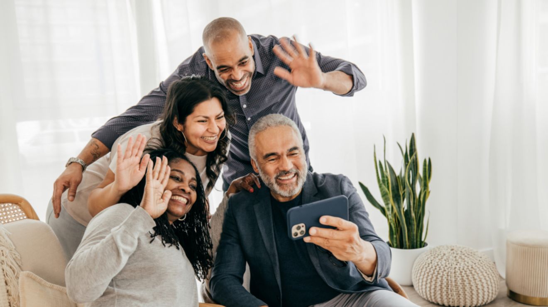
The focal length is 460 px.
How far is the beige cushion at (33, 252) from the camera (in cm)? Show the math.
Opposite edges: (26, 219), (63, 286)
Actual span ≈ 31.0 cm
Span in pixels = √((63 - 26)² + (286 - 219)²) = 77 px
Depth = focal length · actual span / span in pixels = 460 · 31.0 / 77 = 185.2 cm
